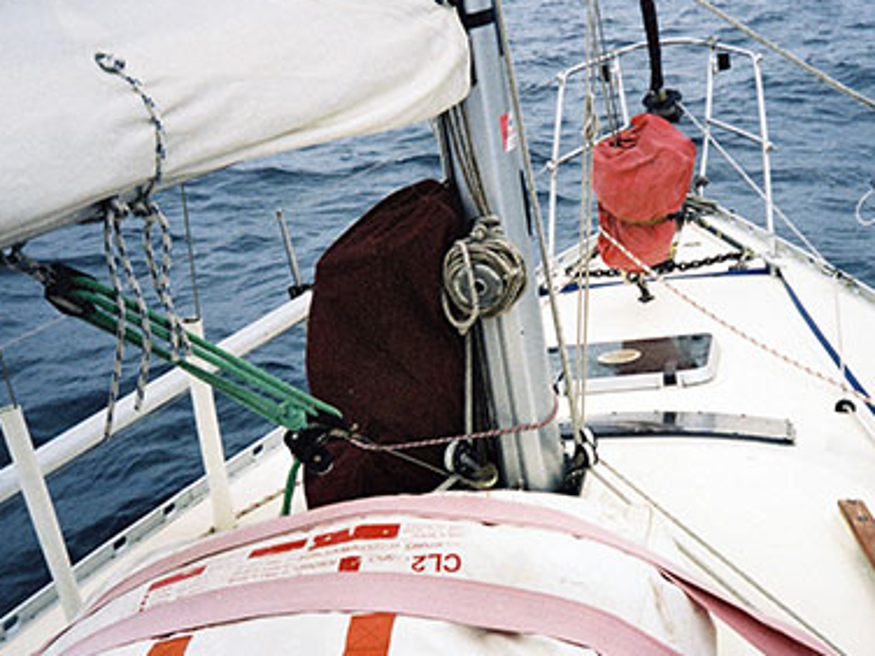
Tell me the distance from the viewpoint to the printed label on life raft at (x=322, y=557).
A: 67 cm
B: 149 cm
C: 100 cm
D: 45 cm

B

